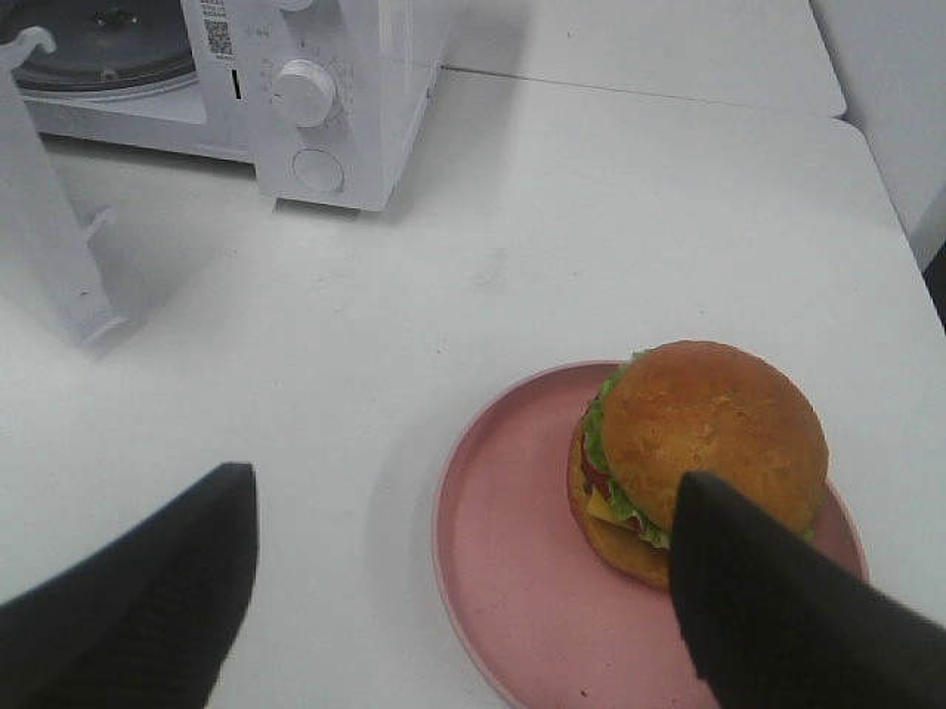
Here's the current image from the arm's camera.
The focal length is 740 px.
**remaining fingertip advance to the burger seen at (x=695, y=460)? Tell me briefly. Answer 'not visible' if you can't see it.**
Roughly 5.8in ahead of the tips.

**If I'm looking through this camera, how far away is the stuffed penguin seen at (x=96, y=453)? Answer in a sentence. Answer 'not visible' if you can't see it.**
not visible

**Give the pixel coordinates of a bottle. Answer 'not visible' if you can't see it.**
not visible

